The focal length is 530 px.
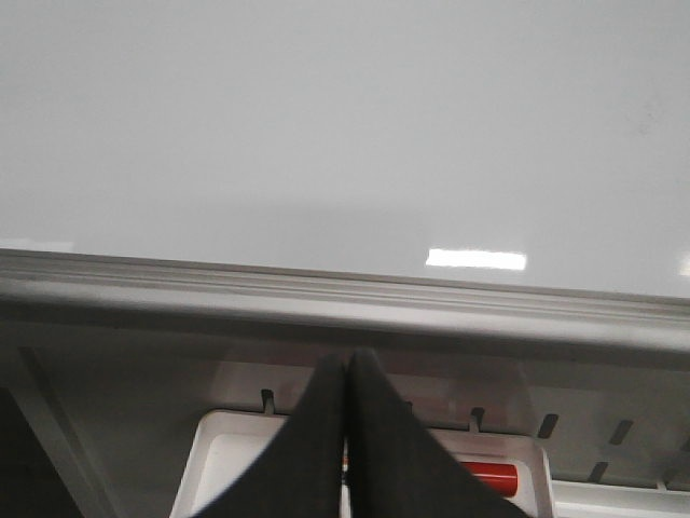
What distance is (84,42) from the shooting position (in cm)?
21.0

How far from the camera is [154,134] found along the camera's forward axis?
0.208m

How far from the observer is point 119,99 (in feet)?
0.686

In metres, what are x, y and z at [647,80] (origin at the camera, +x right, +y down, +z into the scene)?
(0.111, -0.062, 0.198)

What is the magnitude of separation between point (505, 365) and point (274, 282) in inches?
3.84

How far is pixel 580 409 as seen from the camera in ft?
0.923

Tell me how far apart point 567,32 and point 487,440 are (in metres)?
0.222

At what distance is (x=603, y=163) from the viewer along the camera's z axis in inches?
7.79

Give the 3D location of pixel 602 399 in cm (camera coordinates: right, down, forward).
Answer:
(12.9, 7.7, 27.1)

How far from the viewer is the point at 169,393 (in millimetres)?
321

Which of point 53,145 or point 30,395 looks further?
point 30,395

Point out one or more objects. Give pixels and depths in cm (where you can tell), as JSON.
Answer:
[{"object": "red knob", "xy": [485, 473]}, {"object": "rail", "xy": [345, 297], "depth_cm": 19.9}]

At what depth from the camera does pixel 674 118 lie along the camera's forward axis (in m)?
0.198

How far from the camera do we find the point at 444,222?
201 millimetres

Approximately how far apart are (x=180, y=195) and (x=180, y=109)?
0.111 feet

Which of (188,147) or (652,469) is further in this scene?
(652,469)

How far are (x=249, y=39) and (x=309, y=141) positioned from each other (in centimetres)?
4.7

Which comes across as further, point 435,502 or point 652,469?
point 652,469
